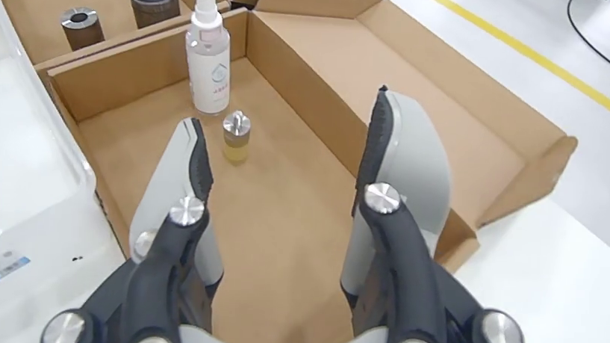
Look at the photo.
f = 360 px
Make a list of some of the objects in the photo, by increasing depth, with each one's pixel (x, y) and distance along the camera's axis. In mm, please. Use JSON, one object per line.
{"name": "small glass jar", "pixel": [237, 127], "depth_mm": 331}
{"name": "metal cylinder", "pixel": [81, 26], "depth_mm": 378}

